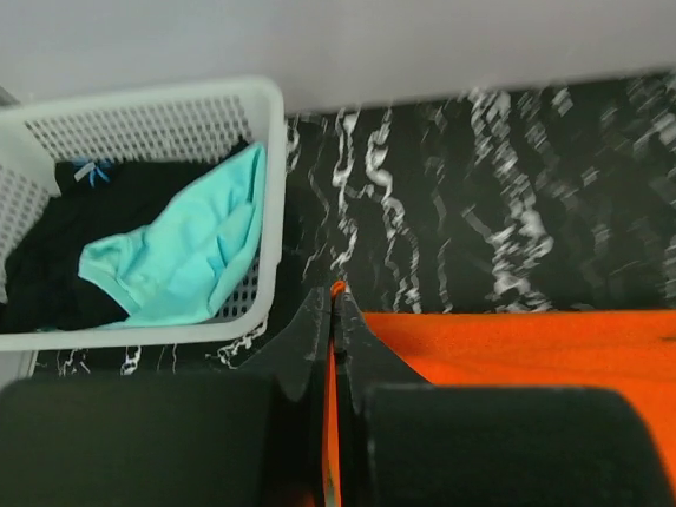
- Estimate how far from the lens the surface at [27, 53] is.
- roughly 0.469 metres
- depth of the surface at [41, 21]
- roughly 0.437 metres
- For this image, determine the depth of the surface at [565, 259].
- roughly 0.441 metres
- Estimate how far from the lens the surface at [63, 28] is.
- roughly 0.444 metres
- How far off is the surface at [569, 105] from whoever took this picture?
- roughly 0.512 metres
